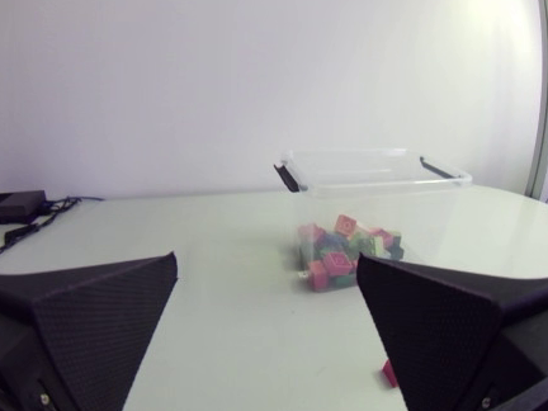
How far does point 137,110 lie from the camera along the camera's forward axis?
0.652 metres

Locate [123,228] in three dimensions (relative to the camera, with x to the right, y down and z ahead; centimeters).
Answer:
(-33.4, 5.6, 57.9)

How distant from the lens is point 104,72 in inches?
23.24

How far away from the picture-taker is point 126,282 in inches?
2.68

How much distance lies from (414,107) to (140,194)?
33.96 inches

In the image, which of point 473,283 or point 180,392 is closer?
point 473,283

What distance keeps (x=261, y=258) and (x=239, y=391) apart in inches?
10.47

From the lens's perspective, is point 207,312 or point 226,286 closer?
point 207,312

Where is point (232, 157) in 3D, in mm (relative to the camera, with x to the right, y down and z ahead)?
(-110, -126, 753)

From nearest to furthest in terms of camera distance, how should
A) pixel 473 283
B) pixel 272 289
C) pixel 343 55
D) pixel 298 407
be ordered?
pixel 473 283
pixel 298 407
pixel 272 289
pixel 343 55

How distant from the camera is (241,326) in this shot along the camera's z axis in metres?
0.356

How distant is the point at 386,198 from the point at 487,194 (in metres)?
0.725

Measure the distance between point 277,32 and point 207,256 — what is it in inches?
22.11

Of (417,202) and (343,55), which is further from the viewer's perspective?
(343,55)

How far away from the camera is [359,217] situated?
36.1cm

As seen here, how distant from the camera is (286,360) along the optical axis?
1.000 feet

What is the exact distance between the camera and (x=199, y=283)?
43.5 cm

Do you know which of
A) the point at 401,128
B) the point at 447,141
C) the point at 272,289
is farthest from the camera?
the point at 447,141

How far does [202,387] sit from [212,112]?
2.031 feet

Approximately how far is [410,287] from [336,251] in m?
0.323

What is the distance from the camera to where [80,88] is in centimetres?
59.0

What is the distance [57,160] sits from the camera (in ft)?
2.135

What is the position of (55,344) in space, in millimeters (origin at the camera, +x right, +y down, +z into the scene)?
(-43, 29, 40)
